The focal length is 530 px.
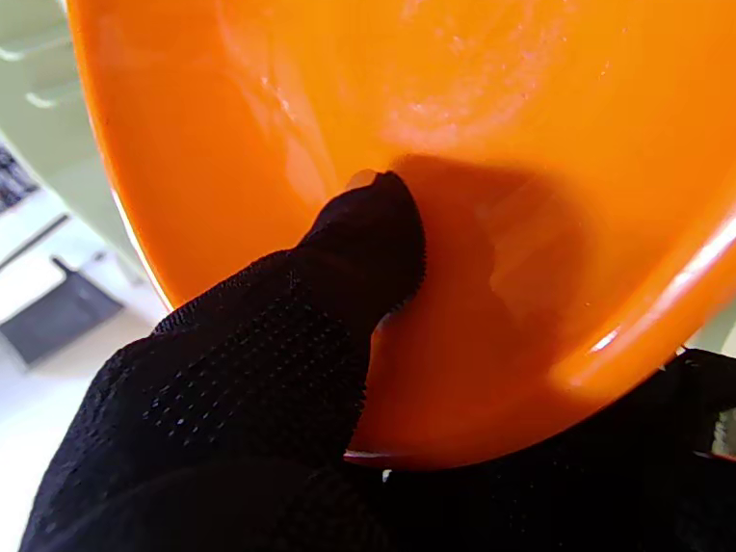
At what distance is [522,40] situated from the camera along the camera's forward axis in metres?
0.114

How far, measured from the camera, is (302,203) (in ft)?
0.536

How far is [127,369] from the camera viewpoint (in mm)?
69

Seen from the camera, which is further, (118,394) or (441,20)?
(441,20)

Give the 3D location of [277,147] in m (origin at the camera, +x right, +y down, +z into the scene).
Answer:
(-0.028, -0.040, 0.166)

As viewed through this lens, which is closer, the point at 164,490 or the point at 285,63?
the point at 164,490

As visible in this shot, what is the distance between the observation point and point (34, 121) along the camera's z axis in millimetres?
221

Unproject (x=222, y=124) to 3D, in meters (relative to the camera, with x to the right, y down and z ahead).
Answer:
(-0.045, -0.047, 0.168)

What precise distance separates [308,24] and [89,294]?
77.5cm

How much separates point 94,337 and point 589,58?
726 millimetres

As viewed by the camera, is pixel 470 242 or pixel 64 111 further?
pixel 64 111

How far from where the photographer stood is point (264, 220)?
0.164 m

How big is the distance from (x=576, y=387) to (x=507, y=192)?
5.6 centimetres

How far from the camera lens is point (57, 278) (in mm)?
902

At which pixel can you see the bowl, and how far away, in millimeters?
(486, 104), 123 millimeters

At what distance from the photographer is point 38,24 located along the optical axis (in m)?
0.200

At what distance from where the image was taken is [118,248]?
23.0 centimetres
